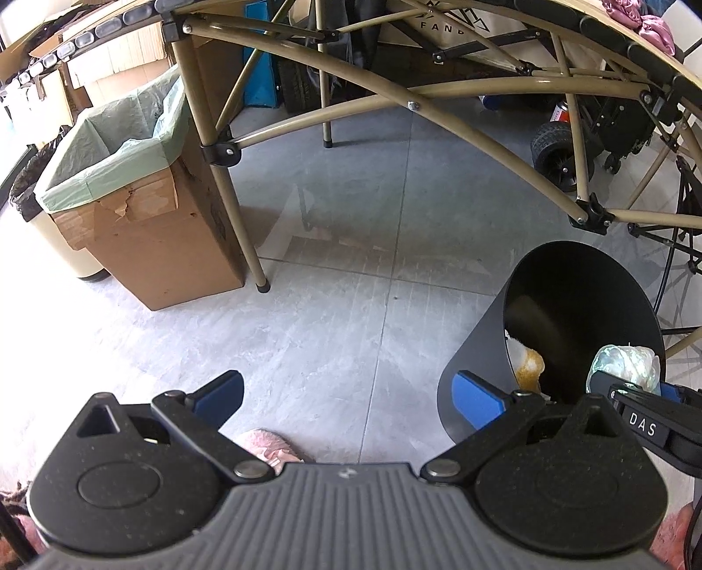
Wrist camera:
Question: What's the distance from my viewpoint to the bag at (623, 362)?
Answer: 16.1 cm or so.

Question: Along the viewing direction, how far away is point (478, 205)?
Answer: It's roughly 66.8 cm from the lens.

Question: Report the depth value at point (597, 225).
Answer: Maybe 25.6 cm.

Question: Camera-to-point (615, 268) range?
Answer: Around 27.5 cm.

Question: In this picture, how far from the camera is point (123, 69)?
Answer: That's 52.1 cm.

